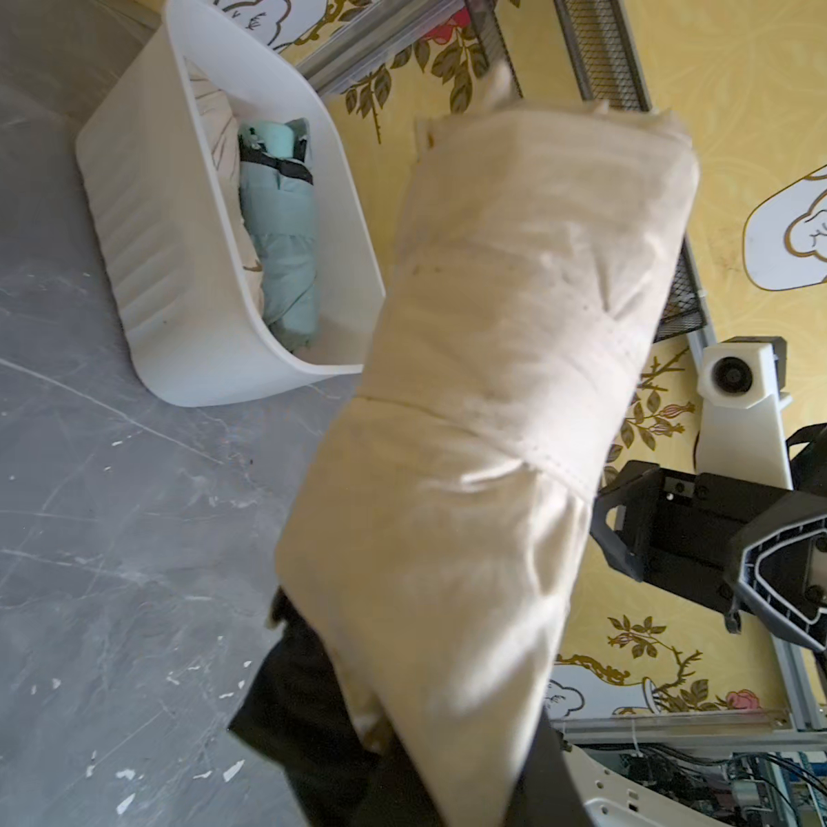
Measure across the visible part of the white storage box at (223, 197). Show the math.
Physical span ~ 19.8 cm
Edges: (97, 233), (347, 162)
Span in the image = sqrt((347 - 97)**2 + (233 - 162)**2) = 260 px
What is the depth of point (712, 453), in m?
0.278
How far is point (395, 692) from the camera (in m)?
0.065
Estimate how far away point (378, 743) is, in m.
0.068
